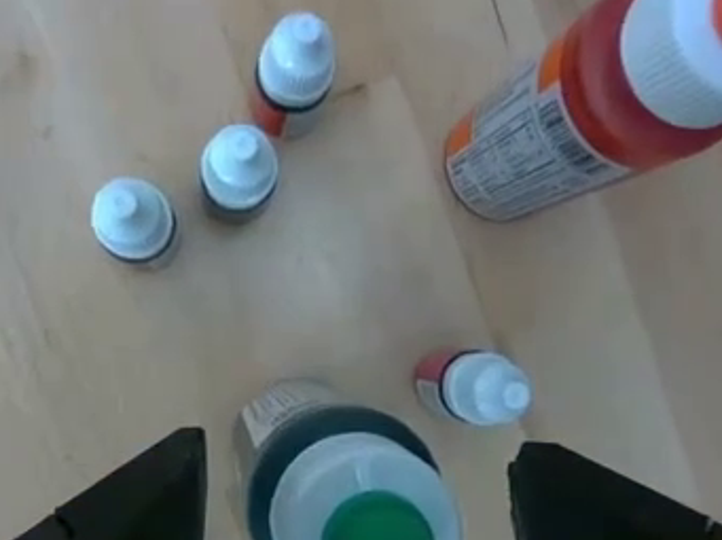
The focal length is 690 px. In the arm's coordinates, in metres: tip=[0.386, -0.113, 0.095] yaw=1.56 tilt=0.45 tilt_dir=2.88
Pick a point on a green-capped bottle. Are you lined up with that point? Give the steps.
Green-capped bottle: pixel (350, 528)
Going straight down, the gripper lands at: (367, 463)
Offset right in the picture ≈ -0.006 m
Offset up in the picture ≈ -0.007 m
Picture right, in the arm's axes = (cos(yaw), sin(yaw)) = (cos(1.56), sin(1.56)) = (0.011, 1.000)
Picture up, in the arm's axes = (-sin(yaw), cos(yaw)) = (-1.000, 0.011)
Move = offset right × picture right + offset up × picture up = -0.006 × (0.011, 1.000) + (-0.007) × (-1.000, 0.011) = (0.007, -0.006) m
Target = tip + move = (0.386, -0.113) + (0.007, -0.006) = (0.393, -0.119) m
Length of the move = √(0.007² + (-0.006)²) = 0.009 m
Lined up (within 0.02 m)? 0.009 < 0.02, so yes
